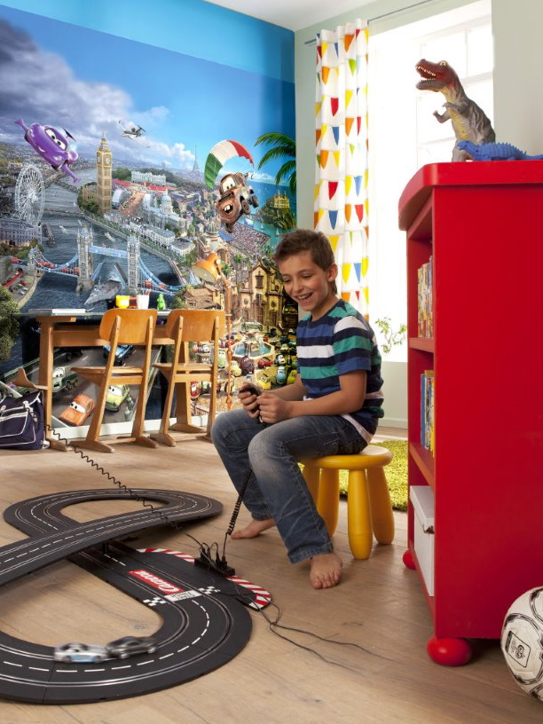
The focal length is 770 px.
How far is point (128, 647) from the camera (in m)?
1.45
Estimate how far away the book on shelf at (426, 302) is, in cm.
185.4
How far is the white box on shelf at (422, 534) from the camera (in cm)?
168.2
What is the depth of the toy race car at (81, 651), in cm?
141.6
